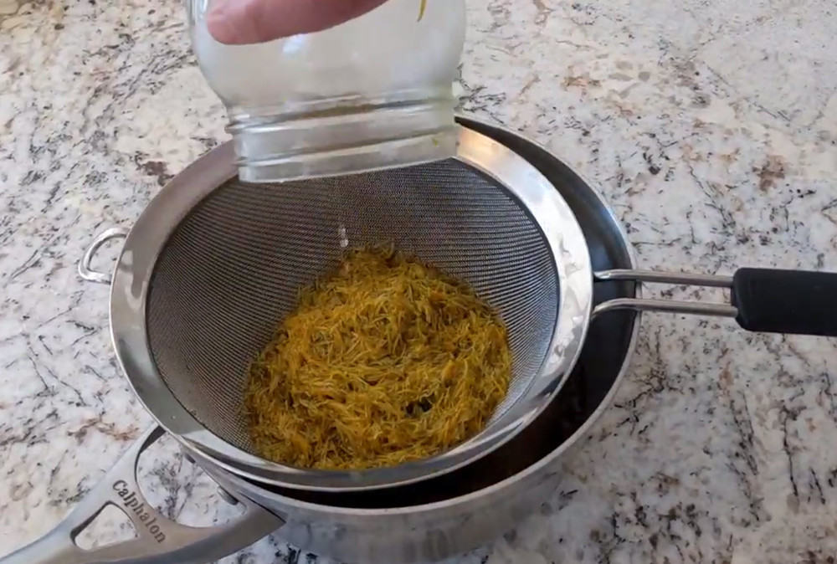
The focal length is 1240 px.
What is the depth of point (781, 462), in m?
0.487
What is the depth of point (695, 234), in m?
0.555
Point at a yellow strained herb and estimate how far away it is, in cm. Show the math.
Position in the image: (378, 366)
Endpoints: (248, 417), (499, 321)
Size in pixels = sqrt((499 - 248)**2 + (417 - 321)**2) = 269 px
Actual size ~ 11.0 cm
Distance from the camera = focal length * actual size / size in pixels = 1240 * 11.0 / 269 = 50.7 cm
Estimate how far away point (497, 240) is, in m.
0.532
